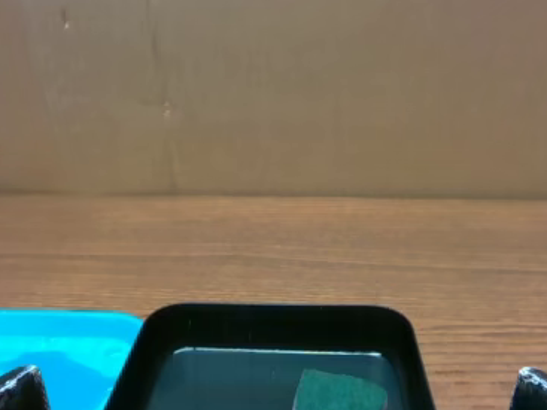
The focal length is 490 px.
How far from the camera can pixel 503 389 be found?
0.33m

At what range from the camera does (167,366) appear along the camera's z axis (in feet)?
1.16

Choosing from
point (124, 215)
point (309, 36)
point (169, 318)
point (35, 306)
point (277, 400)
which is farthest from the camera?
point (124, 215)

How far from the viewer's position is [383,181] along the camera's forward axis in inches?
24.57

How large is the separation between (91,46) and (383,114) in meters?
0.35

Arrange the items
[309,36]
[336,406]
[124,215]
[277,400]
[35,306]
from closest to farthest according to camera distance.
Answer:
[336,406] → [277,400] → [35,306] → [309,36] → [124,215]

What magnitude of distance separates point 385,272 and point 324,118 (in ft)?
0.70

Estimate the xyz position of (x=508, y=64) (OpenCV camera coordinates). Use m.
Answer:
(0.267, -0.159, 0.546)

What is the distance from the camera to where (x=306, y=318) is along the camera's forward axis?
1.168 feet

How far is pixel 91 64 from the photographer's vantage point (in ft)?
1.91

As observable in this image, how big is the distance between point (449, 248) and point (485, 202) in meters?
0.14

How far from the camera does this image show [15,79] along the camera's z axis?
23.50 inches

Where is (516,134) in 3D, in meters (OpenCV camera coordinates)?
(0.294, -0.085, 0.583)

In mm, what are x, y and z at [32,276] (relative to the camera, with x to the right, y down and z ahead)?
(-240, 71, 479)

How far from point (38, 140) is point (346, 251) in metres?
0.43

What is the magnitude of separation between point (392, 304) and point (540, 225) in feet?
0.81

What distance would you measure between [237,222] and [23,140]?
0.31 m

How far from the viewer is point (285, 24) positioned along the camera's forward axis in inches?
21.43

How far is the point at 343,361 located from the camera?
13.85 inches

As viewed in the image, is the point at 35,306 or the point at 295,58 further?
the point at 295,58

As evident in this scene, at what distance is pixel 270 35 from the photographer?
1.806 feet

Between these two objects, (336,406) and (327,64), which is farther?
(327,64)
